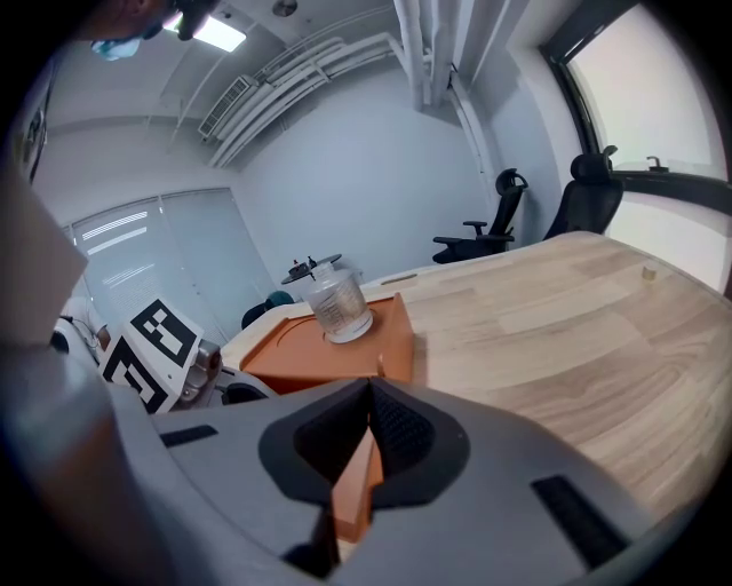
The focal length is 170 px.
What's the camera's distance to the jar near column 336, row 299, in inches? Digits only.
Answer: 8
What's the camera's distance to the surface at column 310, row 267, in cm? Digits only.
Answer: 193
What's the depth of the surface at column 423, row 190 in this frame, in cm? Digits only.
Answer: 169
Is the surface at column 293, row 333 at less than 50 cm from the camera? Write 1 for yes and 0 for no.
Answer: 1
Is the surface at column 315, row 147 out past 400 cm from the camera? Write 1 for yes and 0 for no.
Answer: 0
